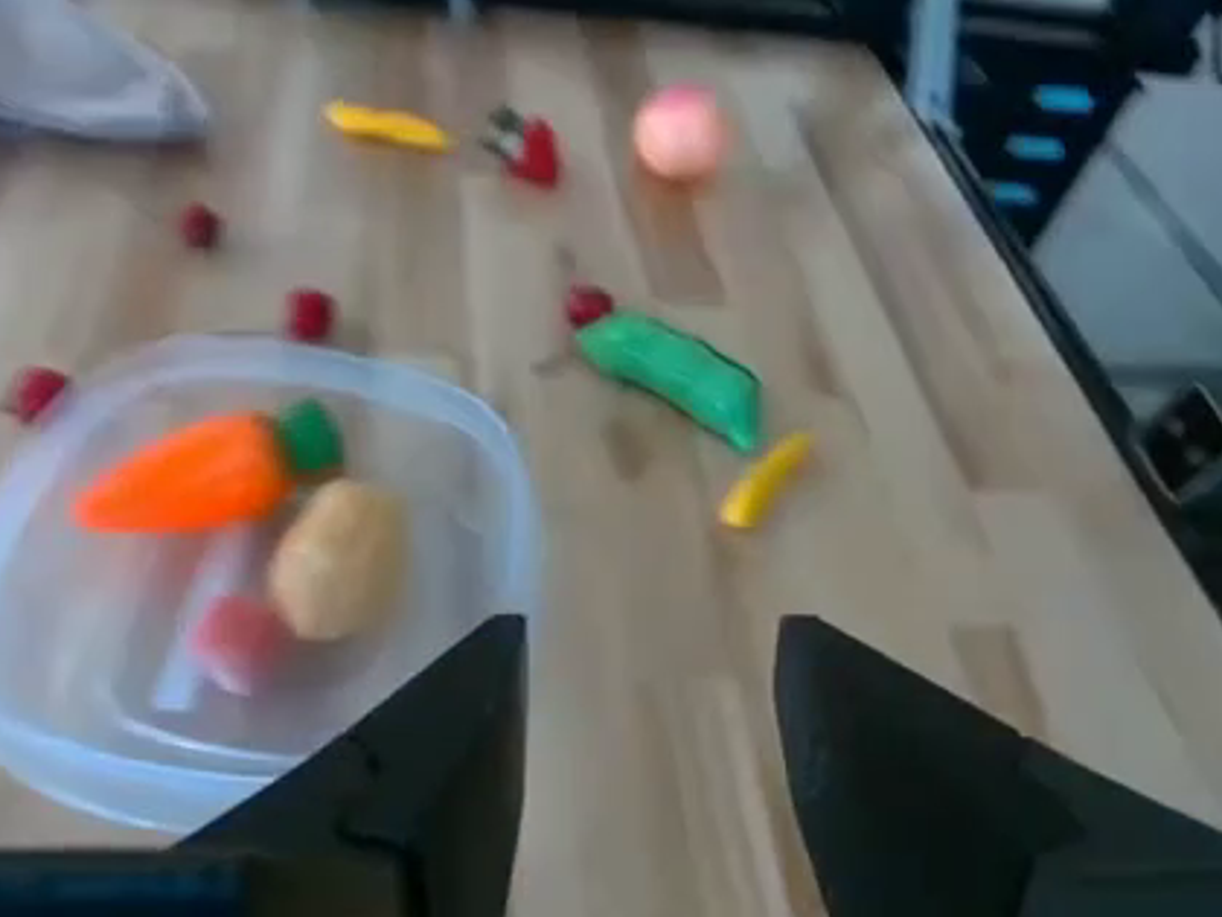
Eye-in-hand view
**Question:** distance camera the orange carrot located at (184, 470)
(Unit: centimeters) A rough figure will do.
**Answer:** ~31 cm.

**Question:** I'm curious how wide the orange carrot located at (184, 470) is. (Unit: centimeters) A rough figure will do.
**Answer:** ~4 cm.

**Question:** How long is the orange carrot located at (184, 470) at its longest point? (Unit: centimeters) A rough figure will do.
**Answer:** ~9 cm.

